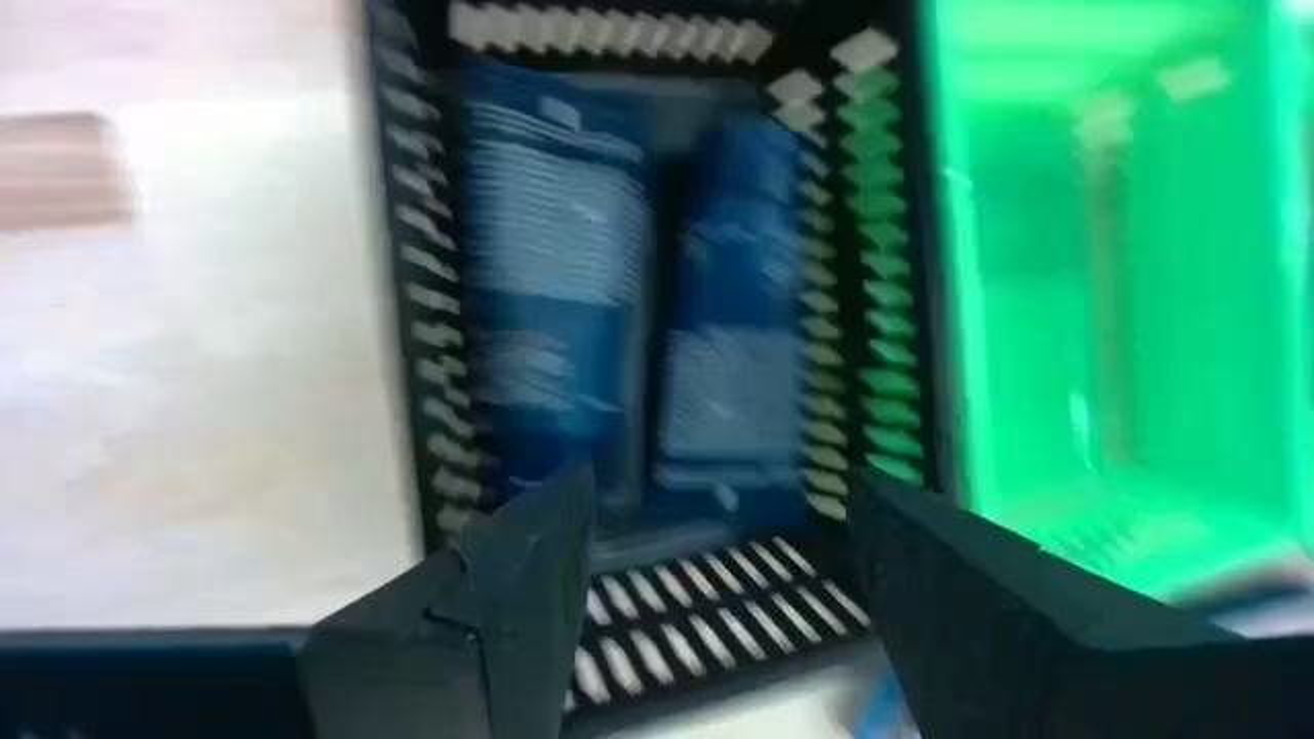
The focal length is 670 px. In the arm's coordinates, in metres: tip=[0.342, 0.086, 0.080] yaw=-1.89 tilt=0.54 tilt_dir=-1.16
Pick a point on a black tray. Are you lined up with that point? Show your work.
Black tray: at (421, 370)
Where the gripper would land: (619, 456)
Error right in the picture ≈ -0.045 m
Error up in the picture ≈ 0.020 m
Picture right, in the arm's axes = (cos(yaw), sin(yaw)) = (cos(-1.89), sin(-1.89)) = (-0.314, -0.949)
Picture up, in the arm's axes = (-sin(yaw), cos(yaw)) = (0.949, -0.314)
Move = error right · picture right + error up · picture up = -0.045 · (-0.314, -0.949) + 0.020 · (0.949, -0.314) = (0.033, 0.036) m
Target = tip + move = (0.342, 0.086) + (0.033, 0.036) = (0.375, 0.122) m
Distance to move = √(0.033² + 0.036²) = 0.049 m
Lined up (within 0.02 m)? 0.049 ≥ 0.02, so no
